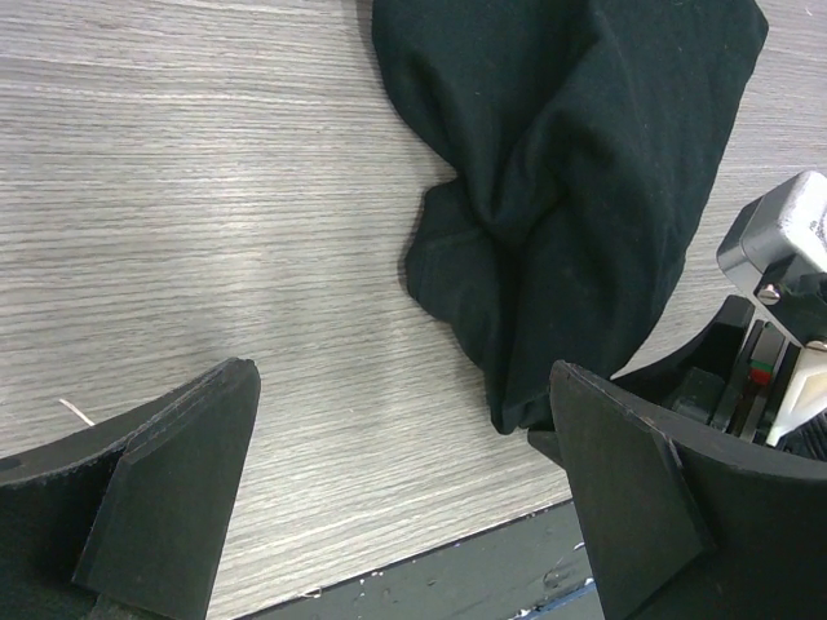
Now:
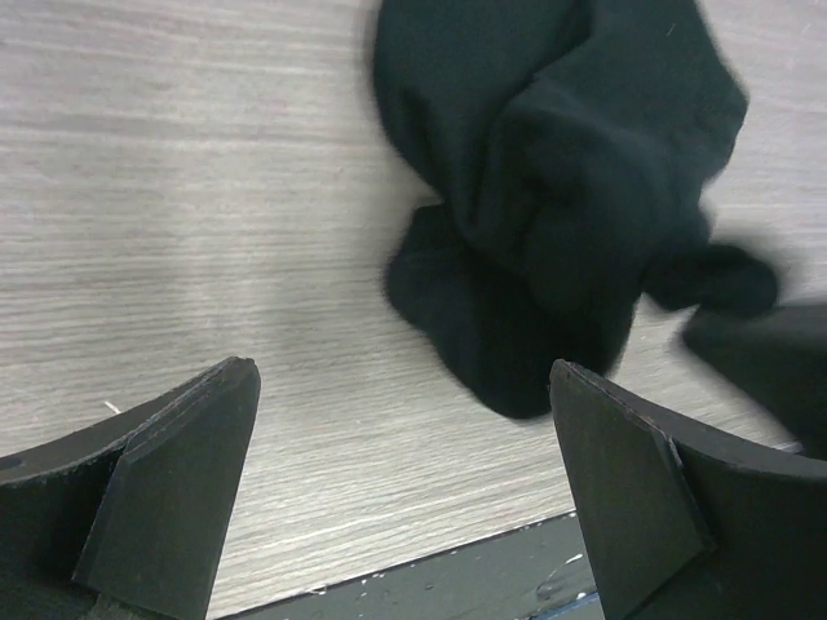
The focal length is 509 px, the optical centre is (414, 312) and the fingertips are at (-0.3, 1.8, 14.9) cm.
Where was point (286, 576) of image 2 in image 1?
[276, 581]
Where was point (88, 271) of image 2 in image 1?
[30, 248]
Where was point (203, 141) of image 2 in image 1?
[161, 92]
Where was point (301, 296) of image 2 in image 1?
[284, 272]
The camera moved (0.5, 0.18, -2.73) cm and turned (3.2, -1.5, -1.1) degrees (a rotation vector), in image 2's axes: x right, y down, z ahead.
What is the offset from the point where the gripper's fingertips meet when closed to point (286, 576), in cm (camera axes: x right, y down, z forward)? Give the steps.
Same point in image 1: (276, 581)
Lens distortion: small
Without the rotation = (276, 581) rotated by (-3.2, 1.5, 1.1) degrees = (281, 614)
Shift in y = 614 - 576 = 38 px
Pixels from centre = 614 - 312 = 302 px
Depth = (focal length * move down - pixels from centre * move ahead) / shift = (509 * 0.18 - 302 * (-2.73)) / 38 = (91.62 - (-824.46)) / 38 = 916.08 / 38 = 24.1 cm
Right of the camera: about -6.2 cm
Down from the camera: about 12.6 cm
From the fingertips = (right, down, depth) - fingertips = (-6.2, 12.6, 24.1) - (-0.3, 1.8, 14.9) = (-5.9, 10.8, 9.2) cm
Between the fingers? no
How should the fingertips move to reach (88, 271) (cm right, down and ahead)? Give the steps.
Same point in image 1: (30, 248)
Lens distortion: small
Without the rotation = (30, 248) rotated by (-3.2, 1.5, 1.1) degrees = (54, 271)
Shift in x = 54 - 88 = -34 px
Pixels from centre = 54 - 414 = -360 px
Depth = (focal length * move right - pixels from centre * move ahead) / shift = (509 * 0.5 - (-360) * (-2.73)) / (-34) = (254.5 - 982.8) / (-34) = -728.3 / (-34) = 21.4 cm
Right of the camera: about -13.9 cm
Down from the camera: about -1.7 cm
From the fingertips = (right, down, depth) - fingertips = (-13.9, -1.7, 21.4) - (-0.3, 1.8, 14.9) = (-13.6, -3.5, 6.5) cm
Between the fingers? no
